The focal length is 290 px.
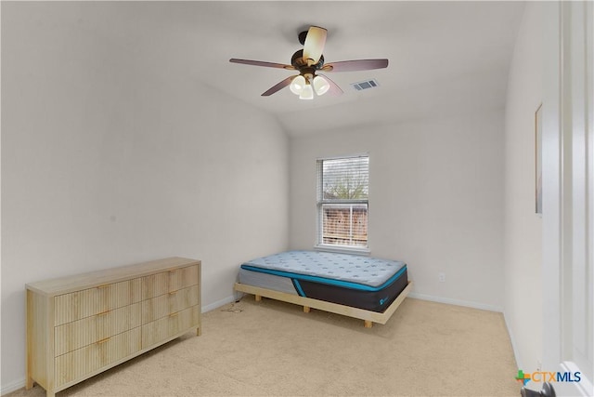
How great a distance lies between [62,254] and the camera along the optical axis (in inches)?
89.1

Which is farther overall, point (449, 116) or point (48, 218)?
point (449, 116)

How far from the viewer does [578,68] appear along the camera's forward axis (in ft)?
1.99

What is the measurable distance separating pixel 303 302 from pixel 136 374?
1.66 m

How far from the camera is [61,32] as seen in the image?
2.25 meters

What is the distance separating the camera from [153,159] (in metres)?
2.95

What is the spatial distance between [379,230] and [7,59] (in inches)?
161

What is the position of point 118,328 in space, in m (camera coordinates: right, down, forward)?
(-1.36, 0.99, 2.22)

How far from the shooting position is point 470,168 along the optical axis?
3.61m

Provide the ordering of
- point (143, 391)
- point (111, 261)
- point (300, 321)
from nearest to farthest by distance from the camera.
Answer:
point (143, 391)
point (111, 261)
point (300, 321)

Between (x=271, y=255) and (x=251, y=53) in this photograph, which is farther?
(x=271, y=255)

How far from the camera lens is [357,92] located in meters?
3.64

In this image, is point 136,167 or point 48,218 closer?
point 48,218

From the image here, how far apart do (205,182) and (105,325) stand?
1772 millimetres

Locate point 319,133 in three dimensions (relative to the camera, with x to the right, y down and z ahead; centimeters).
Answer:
(36, -104, 465)

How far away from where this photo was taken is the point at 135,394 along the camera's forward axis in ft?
6.52

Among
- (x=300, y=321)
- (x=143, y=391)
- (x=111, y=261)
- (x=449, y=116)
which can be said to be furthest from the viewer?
(x=449, y=116)

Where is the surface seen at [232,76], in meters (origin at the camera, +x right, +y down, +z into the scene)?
(-0.72, -1.35, 3.23)

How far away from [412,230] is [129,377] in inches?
136

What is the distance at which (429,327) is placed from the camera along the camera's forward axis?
299cm

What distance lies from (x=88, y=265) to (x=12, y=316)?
0.53m

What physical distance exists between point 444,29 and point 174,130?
8.82 ft

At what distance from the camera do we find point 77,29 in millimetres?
2326
